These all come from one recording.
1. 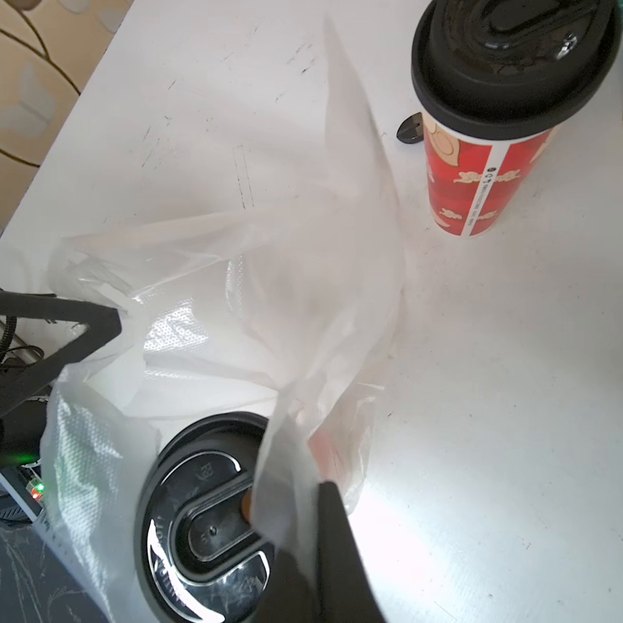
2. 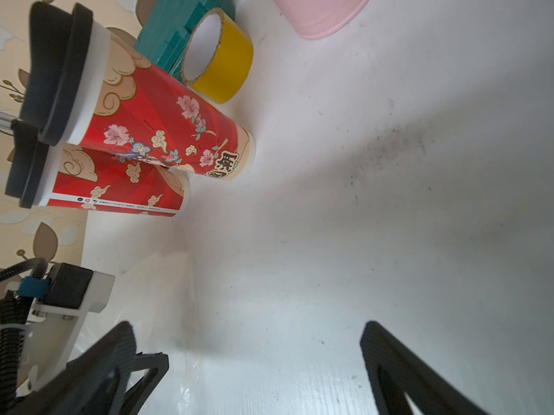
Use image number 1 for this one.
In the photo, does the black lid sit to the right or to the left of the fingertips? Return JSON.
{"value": "right"}
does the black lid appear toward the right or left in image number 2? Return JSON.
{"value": "left"}
